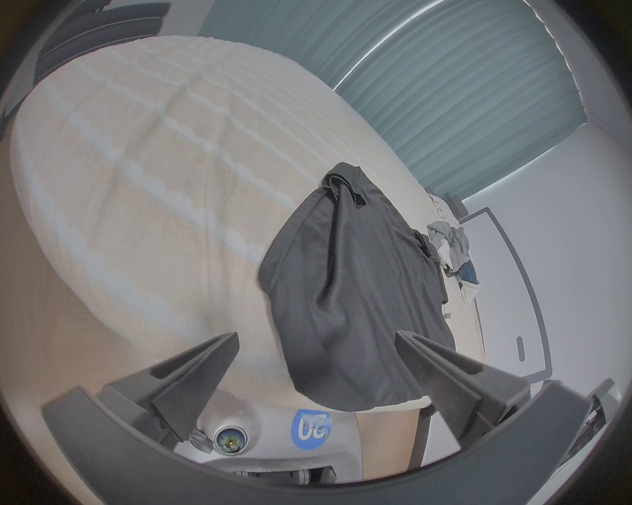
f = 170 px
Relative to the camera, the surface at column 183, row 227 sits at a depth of 4.2 inches.
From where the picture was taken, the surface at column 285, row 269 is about 5.6 inches away.
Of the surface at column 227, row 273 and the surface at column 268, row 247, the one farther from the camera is the surface at column 268, row 247.
